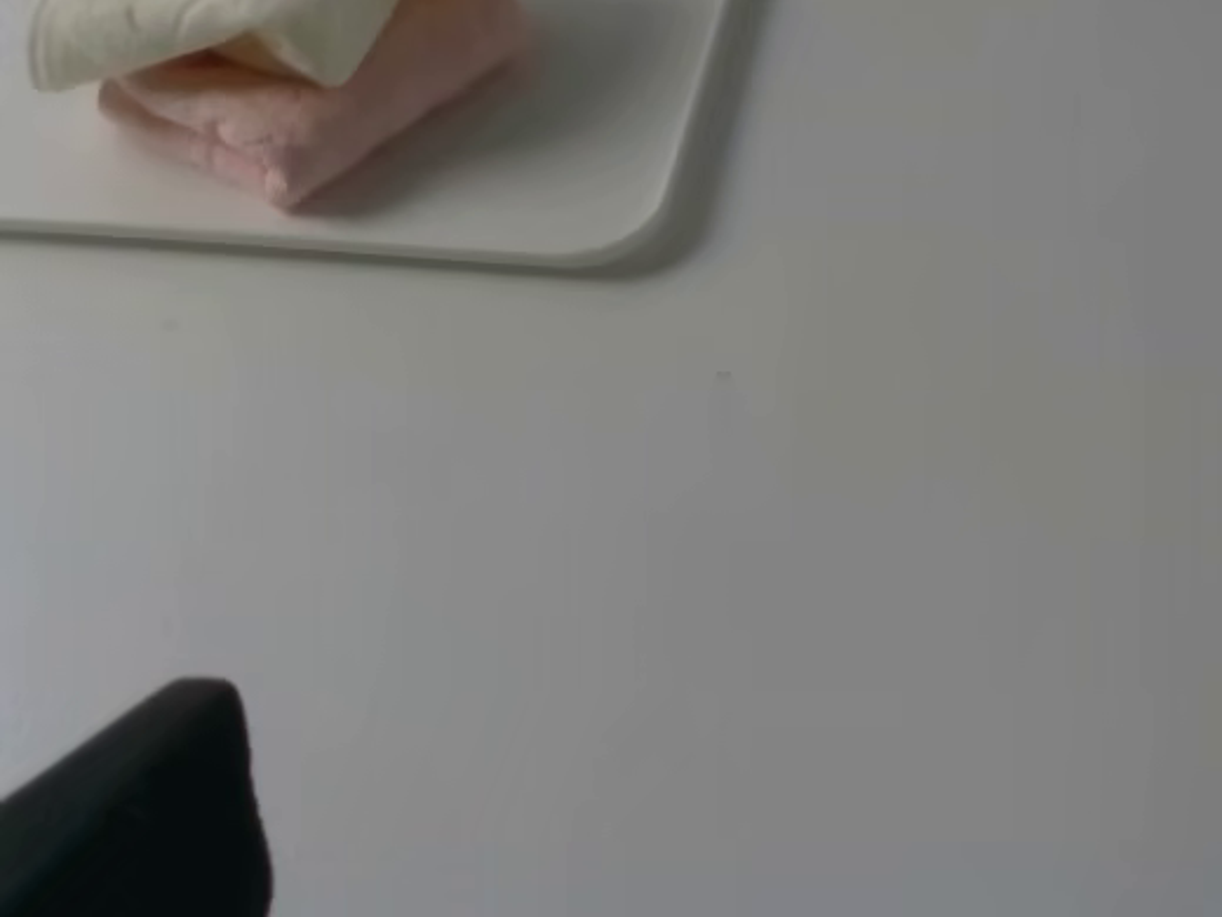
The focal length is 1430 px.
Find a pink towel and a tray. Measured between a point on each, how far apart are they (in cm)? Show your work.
Pink towel: at (278, 135), depth ≈ 52.8 cm
Tray: at (555, 175), depth ≈ 56.6 cm
Offset in the image plane ≈ 9.6 cm
Depth offset = 56.6 - 52.8 = 3.8 cm
Straight-line distance = √(offset in the image plane² + depth offset²) = √(9.6² + 3.8²) = 10.3 cm
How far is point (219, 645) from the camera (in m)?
0.431
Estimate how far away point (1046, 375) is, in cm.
48.7
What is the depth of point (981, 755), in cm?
39.9
